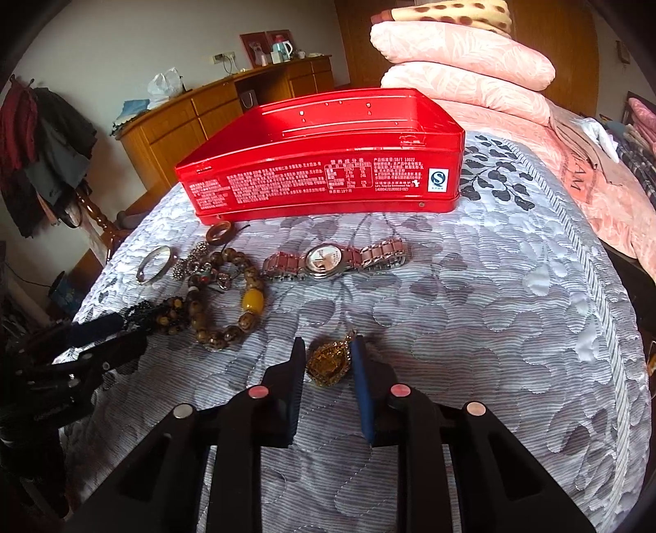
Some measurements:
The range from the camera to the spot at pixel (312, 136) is 15.5cm.
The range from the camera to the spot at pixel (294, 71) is 170.6cm.
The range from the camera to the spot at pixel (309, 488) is 8.6cm.
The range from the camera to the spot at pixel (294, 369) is 9.1cm.
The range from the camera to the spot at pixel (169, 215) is 27.3cm.
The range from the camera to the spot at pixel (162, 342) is 15.0cm.
